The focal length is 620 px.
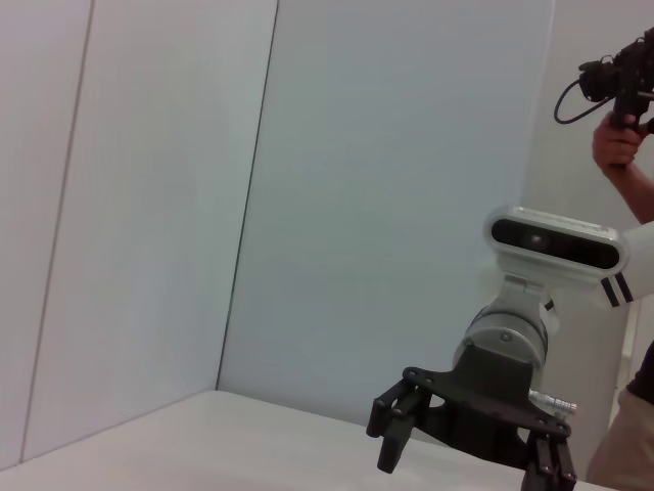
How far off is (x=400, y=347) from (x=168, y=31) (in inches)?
19.78

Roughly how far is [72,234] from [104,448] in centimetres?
22.7

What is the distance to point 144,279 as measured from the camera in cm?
70.7

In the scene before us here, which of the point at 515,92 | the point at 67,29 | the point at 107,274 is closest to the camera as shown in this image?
the point at 67,29

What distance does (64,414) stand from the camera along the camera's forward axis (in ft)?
2.038

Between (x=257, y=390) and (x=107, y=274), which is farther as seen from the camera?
(x=257, y=390)

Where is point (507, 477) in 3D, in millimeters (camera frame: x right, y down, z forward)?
(226, 277, 760)

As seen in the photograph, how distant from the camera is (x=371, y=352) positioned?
0.880m

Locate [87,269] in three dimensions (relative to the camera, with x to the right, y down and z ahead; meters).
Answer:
(-0.226, 0.021, 0.609)

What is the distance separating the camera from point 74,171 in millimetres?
566

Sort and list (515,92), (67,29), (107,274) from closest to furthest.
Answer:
1. (67,29)
2. (107,274)
3. (515,92)

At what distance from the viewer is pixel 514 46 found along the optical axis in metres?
0.825

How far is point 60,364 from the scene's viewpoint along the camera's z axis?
600 mm

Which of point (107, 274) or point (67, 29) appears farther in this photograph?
point (107, 274)

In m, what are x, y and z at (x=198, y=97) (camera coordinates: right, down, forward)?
(-0.144, -0.179, 0.741)

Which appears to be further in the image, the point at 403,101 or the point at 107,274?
the point at 403,101

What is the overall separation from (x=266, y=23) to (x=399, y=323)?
0.456 meters

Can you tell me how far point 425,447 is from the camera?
32.26 inches

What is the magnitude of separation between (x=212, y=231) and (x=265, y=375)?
0.235 metres

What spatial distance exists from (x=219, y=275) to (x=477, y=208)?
37.0 centimetres

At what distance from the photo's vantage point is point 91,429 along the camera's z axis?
667mm

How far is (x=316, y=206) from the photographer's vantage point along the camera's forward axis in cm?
89.2

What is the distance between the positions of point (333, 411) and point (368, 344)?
11.1cm
